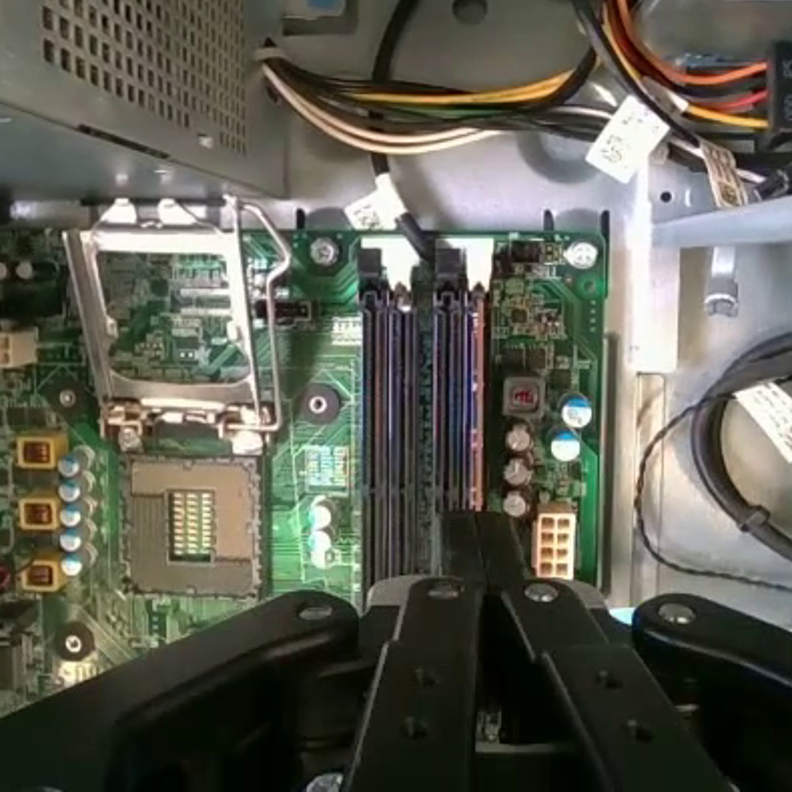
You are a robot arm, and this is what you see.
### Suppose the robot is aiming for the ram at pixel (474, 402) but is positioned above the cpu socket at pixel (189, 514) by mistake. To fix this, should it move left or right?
right

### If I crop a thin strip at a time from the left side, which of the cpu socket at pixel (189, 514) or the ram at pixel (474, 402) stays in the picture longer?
the ram

